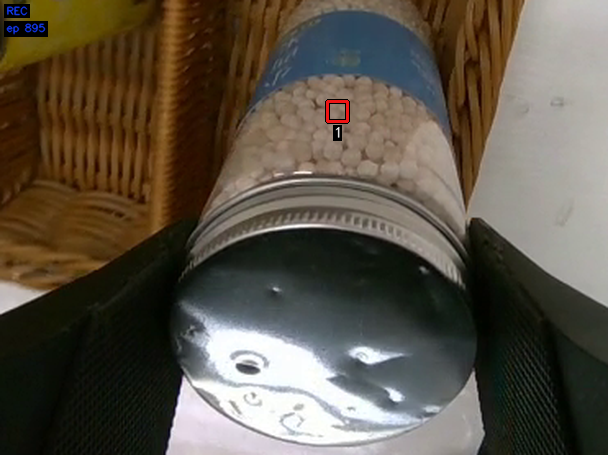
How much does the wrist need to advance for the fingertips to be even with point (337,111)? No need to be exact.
About 10 mm along the axis.

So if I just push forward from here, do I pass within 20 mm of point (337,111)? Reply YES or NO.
NO

